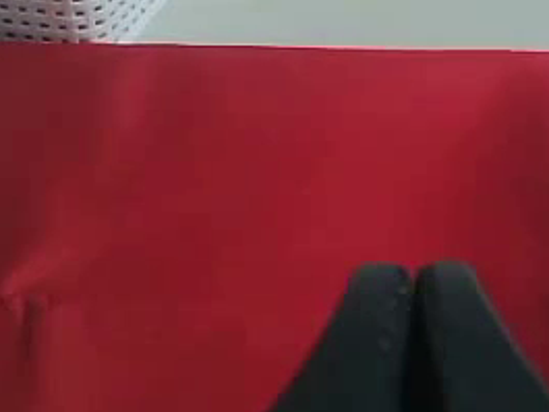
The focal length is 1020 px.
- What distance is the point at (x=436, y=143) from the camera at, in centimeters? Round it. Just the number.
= 41
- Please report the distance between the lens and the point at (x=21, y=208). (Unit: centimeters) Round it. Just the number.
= 40
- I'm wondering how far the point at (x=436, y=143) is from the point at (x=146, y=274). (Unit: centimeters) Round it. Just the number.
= 12
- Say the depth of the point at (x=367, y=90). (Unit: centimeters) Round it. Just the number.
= 44
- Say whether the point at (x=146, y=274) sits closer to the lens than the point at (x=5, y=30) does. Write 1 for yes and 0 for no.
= 1
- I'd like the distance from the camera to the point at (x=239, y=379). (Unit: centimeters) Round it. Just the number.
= 34
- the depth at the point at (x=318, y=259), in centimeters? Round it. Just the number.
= 37
